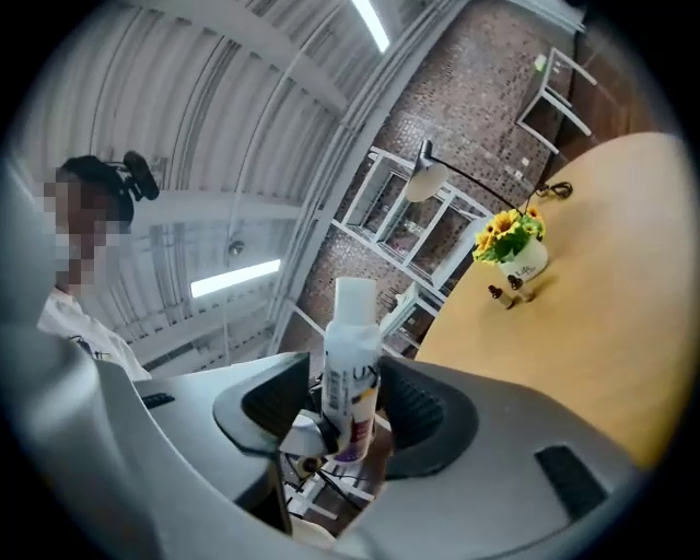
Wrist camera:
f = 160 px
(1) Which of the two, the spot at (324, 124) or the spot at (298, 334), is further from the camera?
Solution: The spot at (298, 334)
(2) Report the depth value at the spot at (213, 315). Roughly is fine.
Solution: ~2.4 m
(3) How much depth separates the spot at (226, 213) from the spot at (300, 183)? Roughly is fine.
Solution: ~0.9 m
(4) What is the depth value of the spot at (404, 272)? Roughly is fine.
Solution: ~2.4 m
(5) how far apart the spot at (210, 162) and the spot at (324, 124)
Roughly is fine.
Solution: ~1.6 m
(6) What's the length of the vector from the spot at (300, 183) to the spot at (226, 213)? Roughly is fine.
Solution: ~1.3 m
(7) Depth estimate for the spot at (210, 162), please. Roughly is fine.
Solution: ~1.2 m
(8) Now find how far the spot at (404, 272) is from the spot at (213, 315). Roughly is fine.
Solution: ~3.3 m
